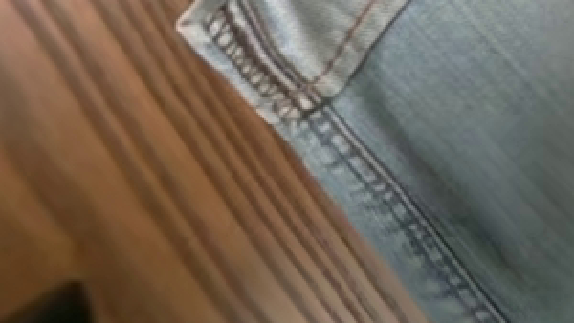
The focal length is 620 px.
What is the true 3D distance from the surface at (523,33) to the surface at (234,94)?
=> approx. 72 millimetres
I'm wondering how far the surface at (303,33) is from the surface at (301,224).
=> approx. 54 millimetres
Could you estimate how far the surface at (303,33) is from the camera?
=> approx. 145 millimetres
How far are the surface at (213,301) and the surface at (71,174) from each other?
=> approx. 54 millimetres
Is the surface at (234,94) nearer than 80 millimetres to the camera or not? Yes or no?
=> no
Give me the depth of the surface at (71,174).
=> approx. 177 millimetres
